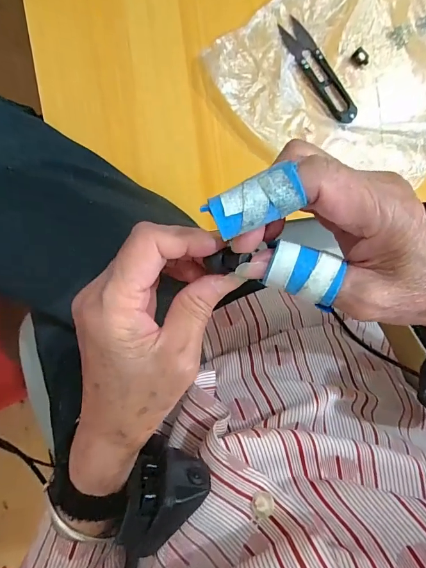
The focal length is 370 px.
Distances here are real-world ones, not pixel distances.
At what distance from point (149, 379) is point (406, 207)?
5.34 inches

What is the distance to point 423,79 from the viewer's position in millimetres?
330

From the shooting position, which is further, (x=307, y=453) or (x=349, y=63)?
(x=349, y=63)

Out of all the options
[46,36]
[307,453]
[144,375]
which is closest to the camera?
[144,375]

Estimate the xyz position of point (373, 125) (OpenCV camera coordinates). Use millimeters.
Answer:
(143, -141, 331)

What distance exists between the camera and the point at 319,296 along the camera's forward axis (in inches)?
7.02

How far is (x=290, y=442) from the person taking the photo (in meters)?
0.24

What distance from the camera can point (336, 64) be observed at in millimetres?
328

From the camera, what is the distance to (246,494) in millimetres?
225

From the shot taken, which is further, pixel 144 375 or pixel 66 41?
pixel 66 41

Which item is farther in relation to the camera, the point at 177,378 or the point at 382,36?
the point at 382,36

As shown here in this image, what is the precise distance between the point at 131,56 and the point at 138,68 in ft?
0.04

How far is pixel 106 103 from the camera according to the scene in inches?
12.88

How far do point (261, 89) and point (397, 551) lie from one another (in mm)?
338

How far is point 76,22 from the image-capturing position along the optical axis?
1.049 ft

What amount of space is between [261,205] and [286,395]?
170 millimetres

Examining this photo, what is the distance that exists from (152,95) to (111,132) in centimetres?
4.9

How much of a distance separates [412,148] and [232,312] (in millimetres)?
220

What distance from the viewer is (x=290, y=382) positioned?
27.5cm

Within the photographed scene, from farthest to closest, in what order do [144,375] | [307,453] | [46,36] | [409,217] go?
[46,36]
[307,453]
[144,375]
[409,217]

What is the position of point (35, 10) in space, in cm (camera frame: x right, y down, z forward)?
(-14.9, -22.9, 31.5)

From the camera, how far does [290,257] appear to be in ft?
0.58

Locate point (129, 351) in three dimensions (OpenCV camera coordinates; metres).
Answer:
(-0.038, 0.031, 0.169)
